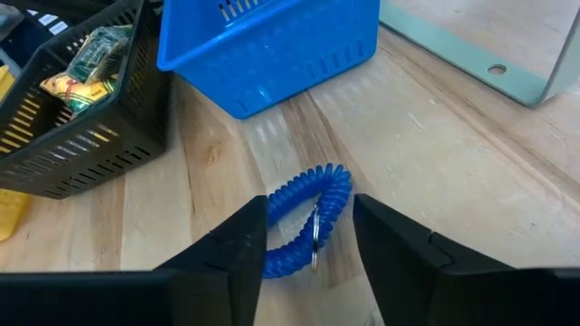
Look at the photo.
Would a small move of the gripper to the camera's right take it farther from the yellow packet at (x=79, y=94)?
Answer: Yes.
Which side of the photo is the yellow packet at (x=79, y=94) not on, left or right?
Answer: Right.
Sliding the camera sideways to get the green stand at (x=518, y=82) out of the shot quickest, which way should it move, right or left?
Answer: Left.
